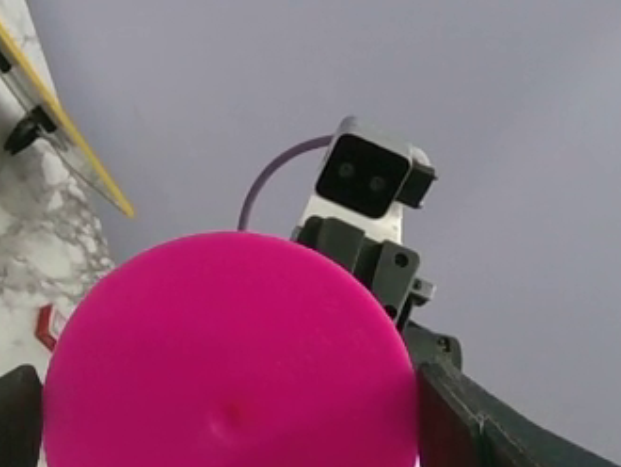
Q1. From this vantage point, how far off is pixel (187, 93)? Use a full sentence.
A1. The camera sees pixel (187, 93) at a depth of 93.4 cm.

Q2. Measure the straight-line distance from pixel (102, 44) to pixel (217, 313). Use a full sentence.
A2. The distance from pixel (102, 44) to pixel (217, 313) is 89.1 cm.

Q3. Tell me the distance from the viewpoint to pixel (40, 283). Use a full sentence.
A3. Pixel (40, 283) is at a depth of 73.8 cm.

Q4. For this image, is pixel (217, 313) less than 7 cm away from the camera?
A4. Nope.

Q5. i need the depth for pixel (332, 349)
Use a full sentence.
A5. Relative to the camera, pixel (332, 349) sits at a depth of 13.5 cm.

